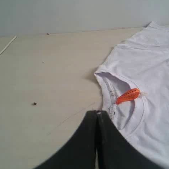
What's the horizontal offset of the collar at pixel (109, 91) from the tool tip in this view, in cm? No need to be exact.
right 3 centimeters
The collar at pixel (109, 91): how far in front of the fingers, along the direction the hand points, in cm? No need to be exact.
25 centimeters
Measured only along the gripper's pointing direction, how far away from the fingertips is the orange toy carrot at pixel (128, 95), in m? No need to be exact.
0.21 meters
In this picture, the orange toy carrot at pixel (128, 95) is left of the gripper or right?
right
